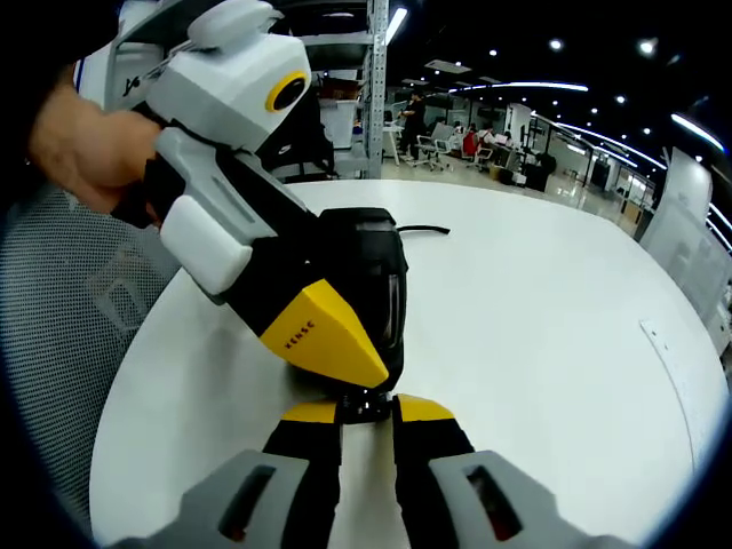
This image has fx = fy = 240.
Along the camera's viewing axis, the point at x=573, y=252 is 11 inches out.
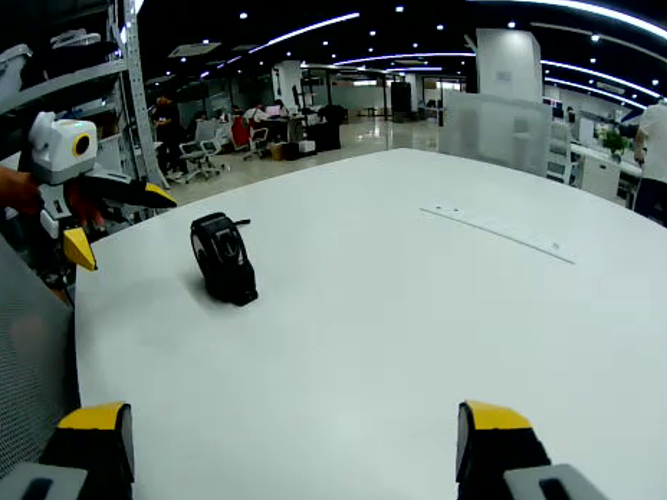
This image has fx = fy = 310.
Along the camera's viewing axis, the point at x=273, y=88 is 221 inches out.
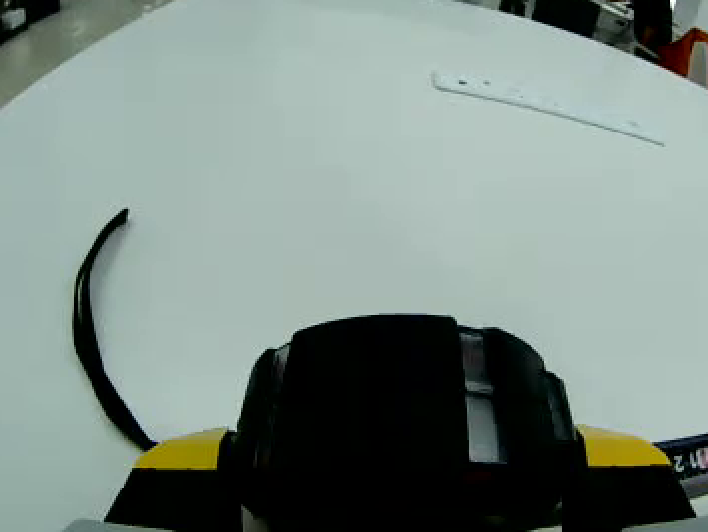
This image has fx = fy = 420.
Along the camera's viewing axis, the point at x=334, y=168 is 11 inches out.
